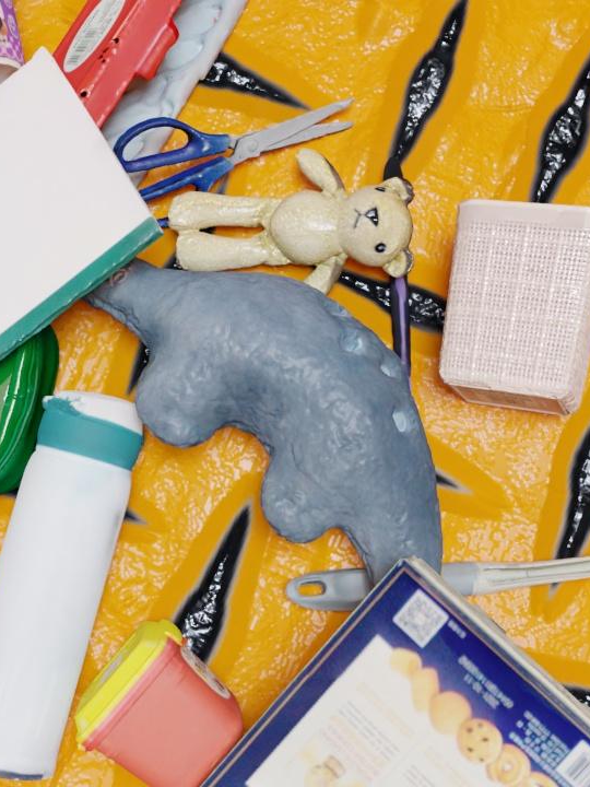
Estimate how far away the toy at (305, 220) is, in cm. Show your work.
Endpoints: (173, 199), (411, 238)
Real size ≈ 15.3 cm
Size in the image = √((411 - 173)² + (238 - 199)²) = 241 px
Focal length ≈ 1000 px
Depth = focal length × real size / size in the image = 1000 × 15.3 / 241 = 63.5 cm
